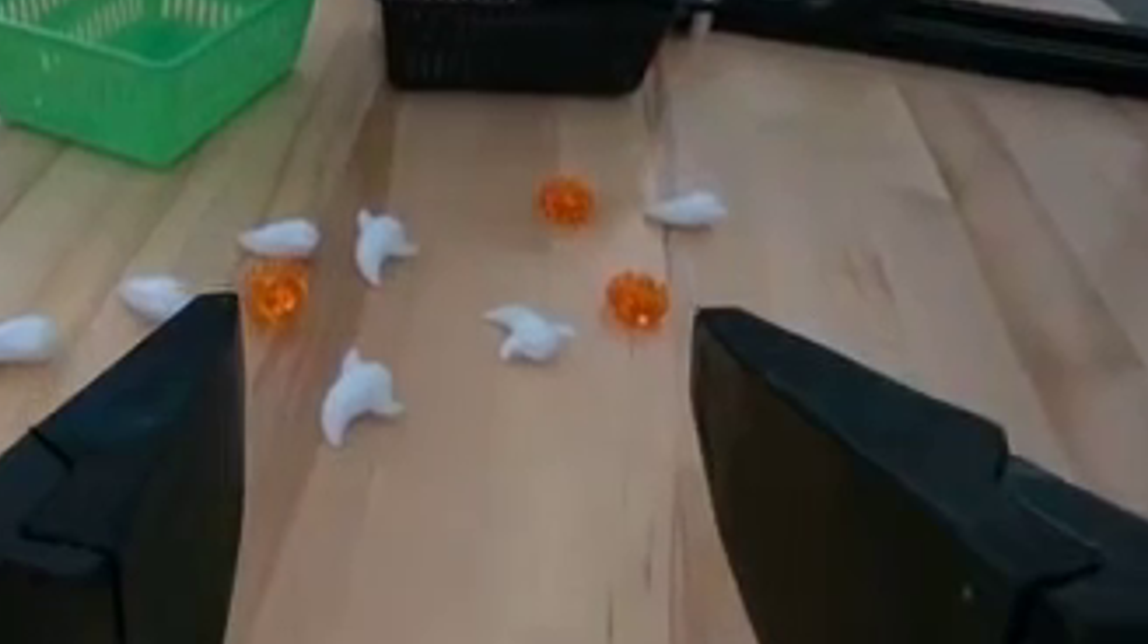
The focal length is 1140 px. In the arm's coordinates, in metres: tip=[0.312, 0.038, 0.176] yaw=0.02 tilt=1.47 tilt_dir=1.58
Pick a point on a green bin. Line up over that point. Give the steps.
Green bin: pixel (96, 54)
Where the gripper would land: below the image
Error right in the image ≈ -0.130 m
Error up in the image ≈ 0.332 m
Image right, in the arm's axes = (cos(yaw), sin(yaw)) = (cos(0.02), sin(0.02)) = (1.000, 0.020)
Image up, in the arm's axes = (-sin(yaw), cos(yaw)) = (-0.020, 1.000)
Move = error right · image right + error up · image up = -0.130 · (1.000, 0.020) + 0.332 · (-0.020, 1.000) = (-0.137, 0.329) m
Target = tip + move = (0.312, 0.038) + (-0.137, 0.329) = (0.175, 0.367) m
Length of the move = √((-0.137)² + 0.329²) = 0.356 m
Already lined up (within 0.02 m)? 0.356 ≥ 0.02, so no
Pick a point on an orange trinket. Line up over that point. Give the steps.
Orange trinket: pixel (635, 288)
Where the gripper would land: below the image
Error right in the image ≈ 0.086 m
Error up in the image ≈ 0.279 m
Image right, in the arm's axes = (cos(yaw), sin(yaw)) = (cos(0.02), sin(0.02)) = (1.000, 0.020)
Image up, in the arm's axes = (-sin(yaw), cos(yaw)) = (-0.020, 1.000)
Move = error right · image right + error up · image up = 0.086 · (1.000, 0.020) + 0.279 · (-0.020, 1.000) = (0.080, 0.281) m
Target = tip + move = (0.312, 0.038) + (0.080, 0.281) = (0.392, 0.319) m
Length of the move = √(0.080² + 0.281²) = 0.292 m
Already lined up (within 0.02 m)? 0.292 ≥ 0.02, so no
